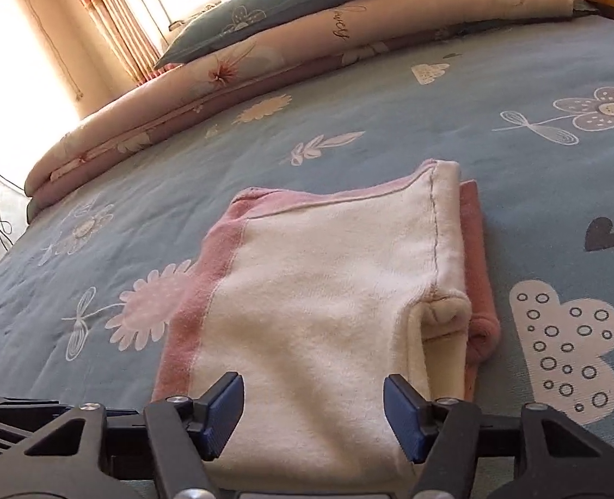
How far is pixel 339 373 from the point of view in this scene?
0.663 feet

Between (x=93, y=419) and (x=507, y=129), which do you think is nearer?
(x=93, y=419)

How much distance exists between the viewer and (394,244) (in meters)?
0.263

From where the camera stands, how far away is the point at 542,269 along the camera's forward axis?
246 millimetres

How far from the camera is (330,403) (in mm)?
192

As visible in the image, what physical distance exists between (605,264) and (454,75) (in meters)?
0.488

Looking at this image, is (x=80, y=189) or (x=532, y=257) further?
(x=80, y=189)

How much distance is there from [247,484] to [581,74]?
64.2 centimetres

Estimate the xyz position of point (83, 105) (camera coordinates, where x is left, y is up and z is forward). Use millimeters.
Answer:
(1531, 1022, 2380)

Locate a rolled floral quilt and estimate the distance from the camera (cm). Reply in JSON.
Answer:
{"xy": [274, 77], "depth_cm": 99.1}

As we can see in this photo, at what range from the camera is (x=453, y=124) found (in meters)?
0.469

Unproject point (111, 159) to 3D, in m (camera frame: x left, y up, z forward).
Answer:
(0.635, 0.306, 1.202)

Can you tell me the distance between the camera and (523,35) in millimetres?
690

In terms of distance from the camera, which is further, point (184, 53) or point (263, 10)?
point (184, 53)

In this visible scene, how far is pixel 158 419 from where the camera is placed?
0.085 meters

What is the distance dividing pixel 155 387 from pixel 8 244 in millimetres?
2016

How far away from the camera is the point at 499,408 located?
7.46 inches

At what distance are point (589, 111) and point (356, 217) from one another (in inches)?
13.36
